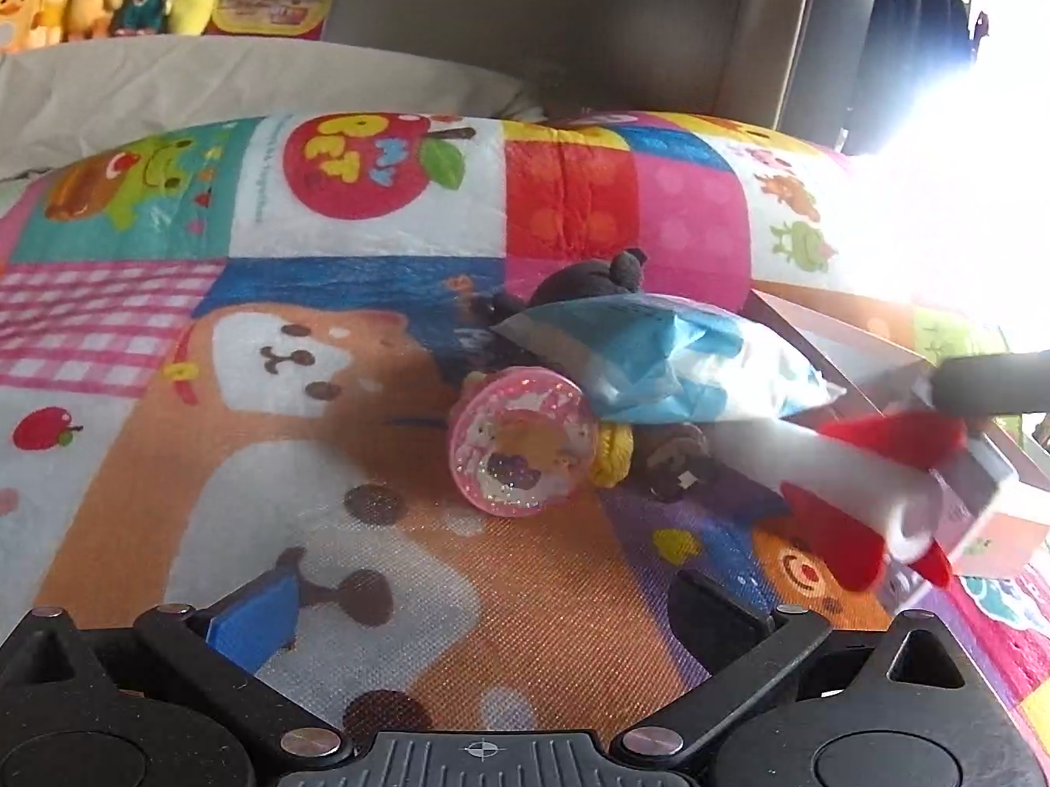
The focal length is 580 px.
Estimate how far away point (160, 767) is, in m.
0.050
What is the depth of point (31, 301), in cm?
29.3
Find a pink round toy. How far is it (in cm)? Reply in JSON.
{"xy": [518, 448], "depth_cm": 20.0}
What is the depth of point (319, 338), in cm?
29.9
